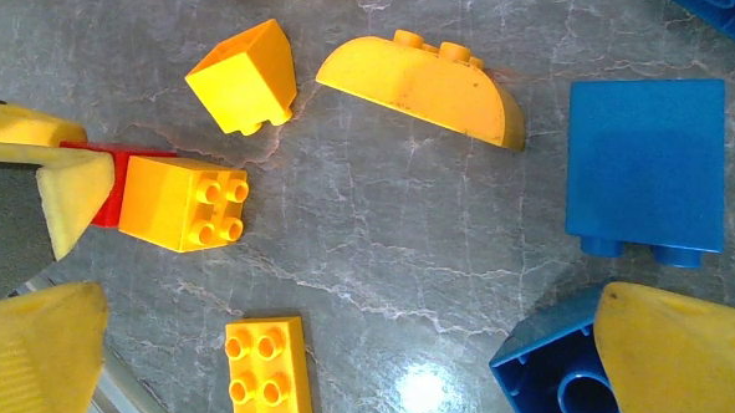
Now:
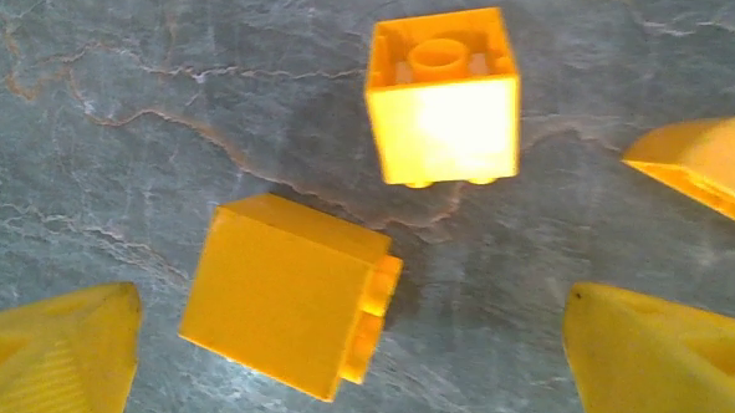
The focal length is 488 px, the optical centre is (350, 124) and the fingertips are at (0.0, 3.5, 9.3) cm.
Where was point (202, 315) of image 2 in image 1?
[126, 216]
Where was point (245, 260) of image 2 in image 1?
[142, 181]
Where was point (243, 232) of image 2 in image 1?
[141, 166]
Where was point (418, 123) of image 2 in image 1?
[217, 90]
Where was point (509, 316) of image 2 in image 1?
[311, 209]
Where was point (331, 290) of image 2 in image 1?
[177, 188]
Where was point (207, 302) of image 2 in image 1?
[128, 209]
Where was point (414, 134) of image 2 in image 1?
[218, 97]
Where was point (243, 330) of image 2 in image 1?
[142, 220]
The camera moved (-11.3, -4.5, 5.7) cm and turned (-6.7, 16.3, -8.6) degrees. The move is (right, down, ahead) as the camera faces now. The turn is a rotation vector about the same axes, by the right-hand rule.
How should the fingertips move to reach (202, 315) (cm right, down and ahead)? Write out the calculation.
In image 1: (126, 216)
Lens distortion: small
With the camera's turn undone = (126, 216) rotated by (6.7, -16.3, 8.6) degrees = (-79, 118)
Disparity in x = -79 - 202 = -281 px
Pixels from centre = -79 - 350 = -429 px
Depth = (focal length * move right - pixels from centre * move ahead) / disparity = (488 * (-11.3) - (-429) * 5.7) / (-281) = (-5514.4 - (-2445.3)) / (-281) = -3069.1 / (-281) = 10.9 cm
Right of the camera = (x - centre x) * depth / focal length = (202 - 350) * 10.9 / 488 = -3.3 cm
Down from the camera = (y - centre y) * depth / focal length = (315 - 124) * 10.9 / 488 = 4.3 cm
From the fingertips = (right, down, depth) - fingertips = (-3.3, 4.3, 10.9) - (0.0, 3.5, 9.3) = (-3.3, 0.8, 1.6) cm
Would closing now pinch that exact spot? maybe
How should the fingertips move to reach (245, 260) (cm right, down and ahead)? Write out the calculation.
In image 1: (142, 181)
Lens distortion: small
With the camera's turn undone = (142, 181) rotated by (6.7, -16.3, 8.6) degrees = (-52, 79)
Disparity in x = -52 - 245 = -297 px
Pixels from centre = -52 - 350 = -402 px
Depth = (focal length * move right - pixels from centre * move ahead) / disparity = (488 * (-11.3) - (-402) * 5.7) / (-297) = (-5514.4 - (-2291.4)) / (-297) = -3223 / (-297) = 10.9 cm
Right of the camera = (x - centre x) * depth / focal length = (245 - 350) * 10.9 / 488 = -2.3 cm
Down from the camera = (y - centre y) * depth / focal length = (260 - 124) * 10.9 / 488 = 3.0 cm
From the fingertips = (right, down, depth) - fingertips = (-2.3, 3.0, 10.9) - (0.0, 3.5, 9.3) = (-2.3, -0.5, 1.6) cm
Would closing now pinch that exact spot? no
